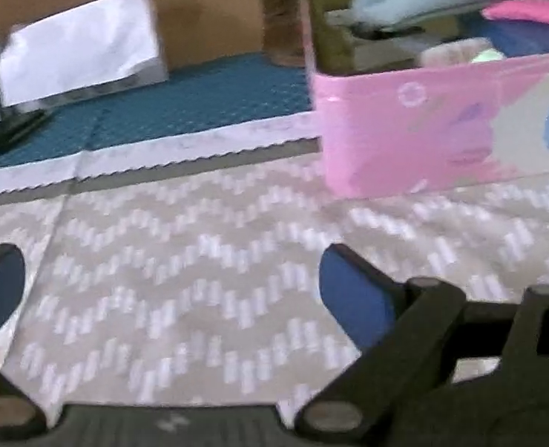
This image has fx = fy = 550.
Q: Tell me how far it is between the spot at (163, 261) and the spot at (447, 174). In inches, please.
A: about 5.9 inches
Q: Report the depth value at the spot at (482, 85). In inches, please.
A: about 9.7 inches
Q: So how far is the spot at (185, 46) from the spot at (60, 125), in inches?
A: about 7.1 inches
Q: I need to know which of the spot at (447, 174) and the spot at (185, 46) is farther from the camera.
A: the spot at (185, 46)
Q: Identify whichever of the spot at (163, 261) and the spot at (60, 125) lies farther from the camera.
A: the spot at (60, 125)
